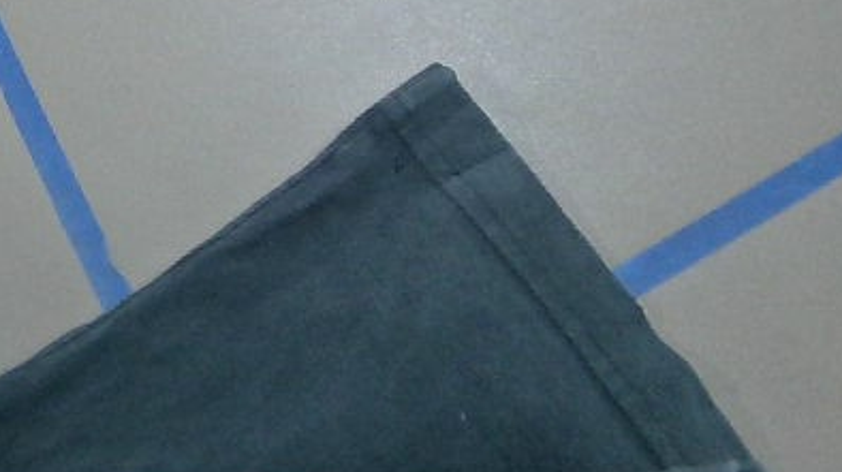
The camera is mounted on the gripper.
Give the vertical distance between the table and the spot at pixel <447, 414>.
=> It's 0.0 centimetres up.
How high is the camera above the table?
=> The camera is at 26.4 centimetres.
